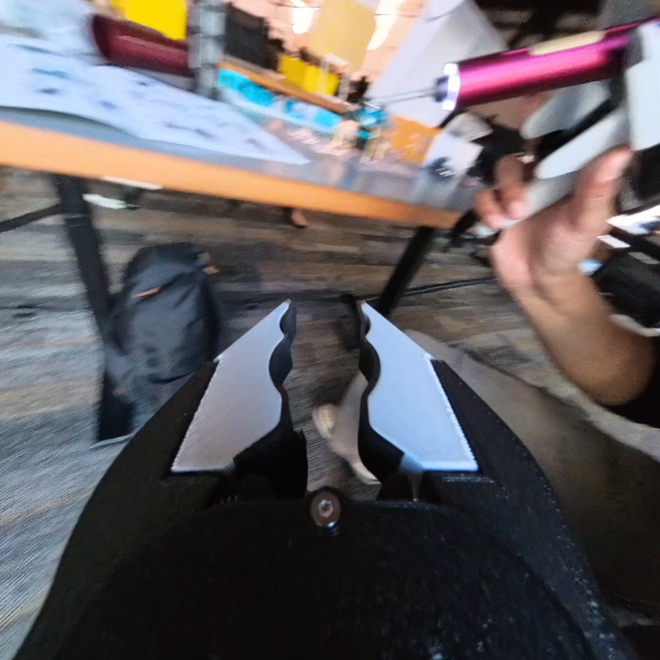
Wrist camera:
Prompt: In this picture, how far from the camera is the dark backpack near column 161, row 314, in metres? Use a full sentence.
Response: The depth of the dark backpack near column 161, row 314 is 0.611 metres.

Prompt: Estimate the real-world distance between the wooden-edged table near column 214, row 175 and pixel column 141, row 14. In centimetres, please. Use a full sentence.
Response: The wooden-edged table near column 214, row 175 and pixel column 141, row 14 sit about 154.3 centimetres from each other.

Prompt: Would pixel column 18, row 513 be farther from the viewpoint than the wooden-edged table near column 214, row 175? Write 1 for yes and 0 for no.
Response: 1

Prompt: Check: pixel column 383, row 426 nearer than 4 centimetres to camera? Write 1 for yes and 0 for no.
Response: 0

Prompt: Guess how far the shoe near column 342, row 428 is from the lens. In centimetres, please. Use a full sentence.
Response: The estimated depth of the shoe near column 342, row 428 from the camera is 63.0 centimetres.

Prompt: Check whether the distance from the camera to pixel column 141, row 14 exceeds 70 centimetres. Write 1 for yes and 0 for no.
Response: 1

